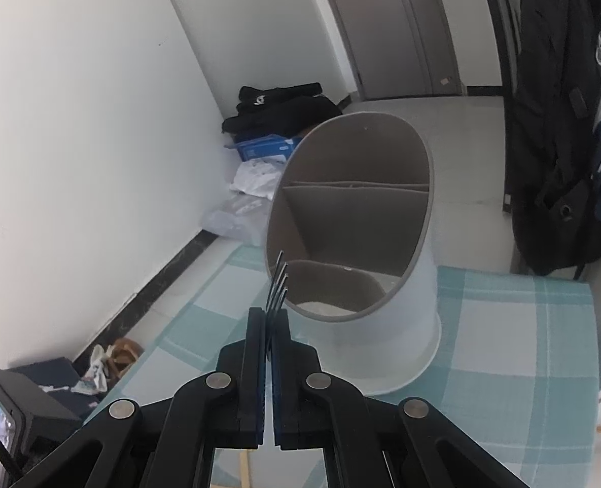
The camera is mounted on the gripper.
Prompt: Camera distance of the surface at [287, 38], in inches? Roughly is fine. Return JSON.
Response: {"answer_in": 64}

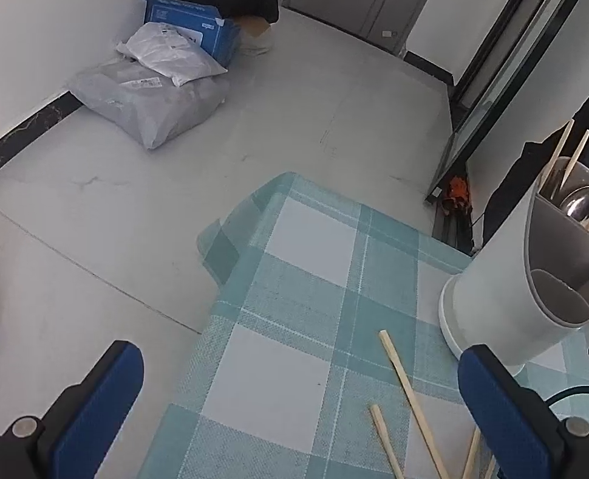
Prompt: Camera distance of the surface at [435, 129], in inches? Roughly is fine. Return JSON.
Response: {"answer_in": 63}

